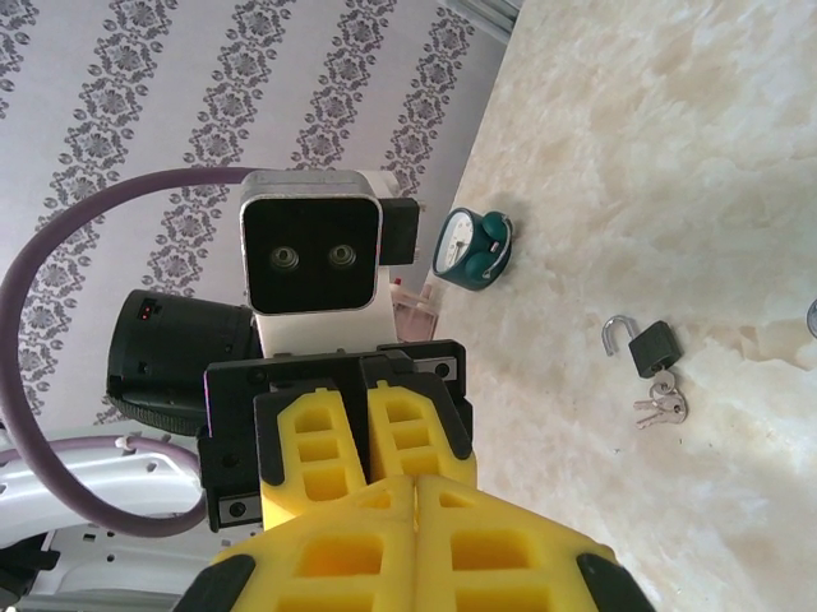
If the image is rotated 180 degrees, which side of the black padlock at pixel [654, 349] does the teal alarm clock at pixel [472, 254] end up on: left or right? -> right
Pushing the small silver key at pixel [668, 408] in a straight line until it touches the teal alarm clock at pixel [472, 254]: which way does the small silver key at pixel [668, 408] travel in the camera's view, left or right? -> left
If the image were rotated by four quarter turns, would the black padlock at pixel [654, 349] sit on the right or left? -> right
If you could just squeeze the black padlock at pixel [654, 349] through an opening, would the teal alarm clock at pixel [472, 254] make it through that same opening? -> no
